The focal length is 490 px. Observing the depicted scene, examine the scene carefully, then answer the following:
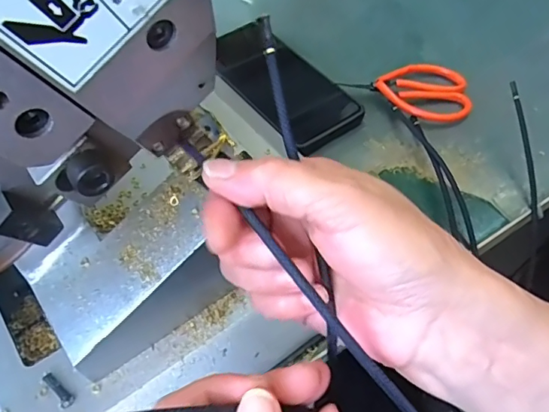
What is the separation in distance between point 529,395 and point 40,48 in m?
0.204

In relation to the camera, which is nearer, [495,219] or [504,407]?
[504,407]

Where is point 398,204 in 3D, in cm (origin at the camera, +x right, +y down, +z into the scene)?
(4.4, -0.1, 17.7)

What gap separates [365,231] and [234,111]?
0.256 meters

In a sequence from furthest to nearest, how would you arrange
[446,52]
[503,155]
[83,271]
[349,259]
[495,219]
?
[446,52]
[503,155]
[495,219]
[83,271]
[349,259]

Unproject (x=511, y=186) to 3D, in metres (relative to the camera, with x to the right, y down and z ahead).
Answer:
(0.190, -0.016, 0.395)

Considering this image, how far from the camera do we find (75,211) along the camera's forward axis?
0.270m

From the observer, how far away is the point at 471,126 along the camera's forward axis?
427 mm

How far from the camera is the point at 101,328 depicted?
24.8 centimetres

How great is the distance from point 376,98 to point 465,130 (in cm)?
8.1

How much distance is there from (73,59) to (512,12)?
51.5 cm

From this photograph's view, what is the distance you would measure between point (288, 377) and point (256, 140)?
0.742ft

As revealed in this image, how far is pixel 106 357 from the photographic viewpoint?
0.282 meters

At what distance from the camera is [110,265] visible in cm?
25.8

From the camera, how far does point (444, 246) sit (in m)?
0.175

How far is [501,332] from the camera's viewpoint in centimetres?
17.8

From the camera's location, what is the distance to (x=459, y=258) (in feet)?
0.578

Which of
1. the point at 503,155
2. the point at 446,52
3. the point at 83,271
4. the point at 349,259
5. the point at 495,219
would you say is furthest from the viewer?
the point at 446,52

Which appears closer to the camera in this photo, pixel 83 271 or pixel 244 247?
pixel 244 247

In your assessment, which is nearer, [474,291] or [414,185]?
[474,291]

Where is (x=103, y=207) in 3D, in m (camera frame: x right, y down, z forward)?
(-0.111, 0.001, 0.322)

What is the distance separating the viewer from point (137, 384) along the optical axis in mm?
272

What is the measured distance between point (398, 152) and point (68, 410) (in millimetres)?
299
